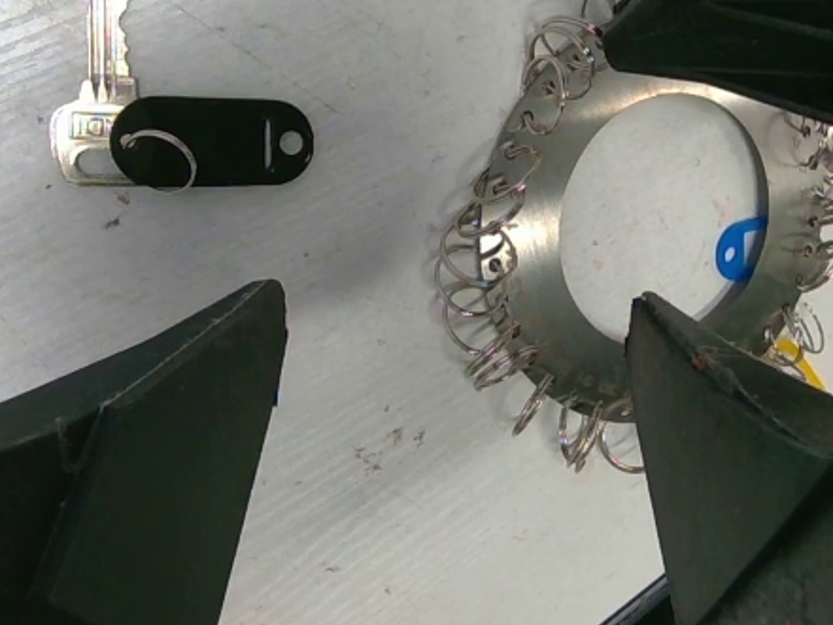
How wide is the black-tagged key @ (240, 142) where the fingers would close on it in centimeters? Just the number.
2.1
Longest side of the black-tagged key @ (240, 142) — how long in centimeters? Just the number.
4.8
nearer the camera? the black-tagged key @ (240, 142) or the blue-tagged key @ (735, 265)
black-tagged key
